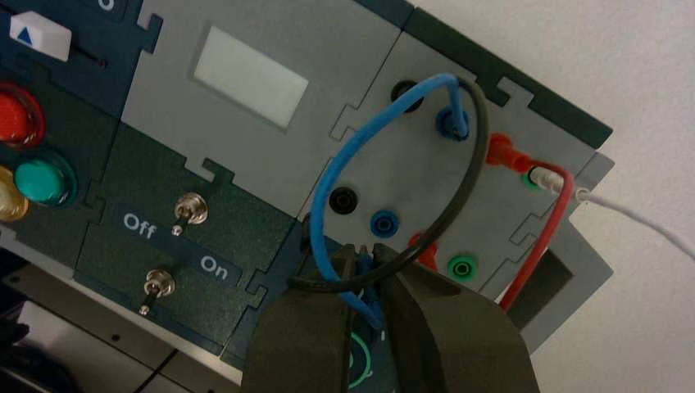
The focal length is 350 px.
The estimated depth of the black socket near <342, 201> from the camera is 0.170 m.
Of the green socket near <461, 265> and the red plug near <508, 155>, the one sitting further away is the green socket.
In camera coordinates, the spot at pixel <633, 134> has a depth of 0.227 m.
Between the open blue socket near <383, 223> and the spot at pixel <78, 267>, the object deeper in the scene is the spot at pixel <78, 267>.
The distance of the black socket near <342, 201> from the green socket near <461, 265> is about 0.068 m.
